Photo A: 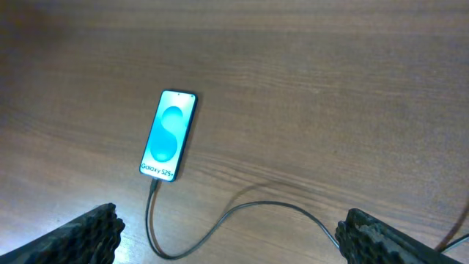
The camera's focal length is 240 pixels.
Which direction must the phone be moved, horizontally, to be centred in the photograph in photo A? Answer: right
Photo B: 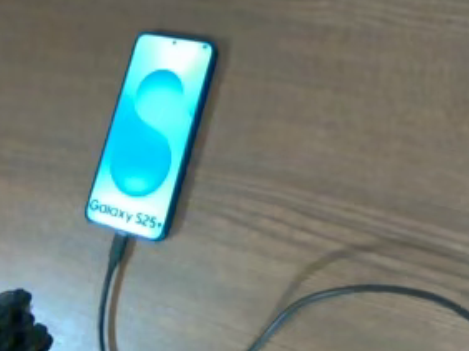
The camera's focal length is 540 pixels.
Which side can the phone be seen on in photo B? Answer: left
